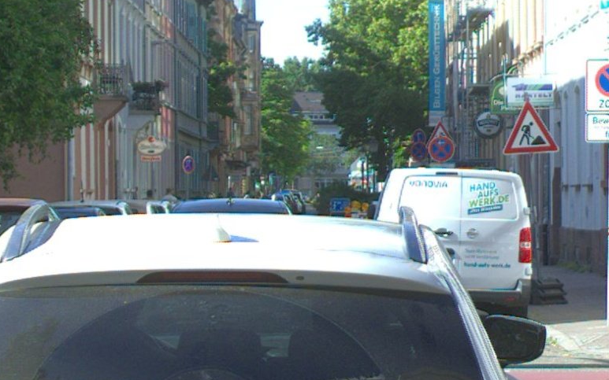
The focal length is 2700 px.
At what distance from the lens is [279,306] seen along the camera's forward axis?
6.22 meters

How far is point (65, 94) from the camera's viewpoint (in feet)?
142

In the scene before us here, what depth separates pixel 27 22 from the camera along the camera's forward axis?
4119cm

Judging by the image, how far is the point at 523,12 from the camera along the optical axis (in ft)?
247

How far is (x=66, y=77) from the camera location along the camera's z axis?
4275 centimetres

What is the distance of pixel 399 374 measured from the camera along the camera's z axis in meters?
6.09
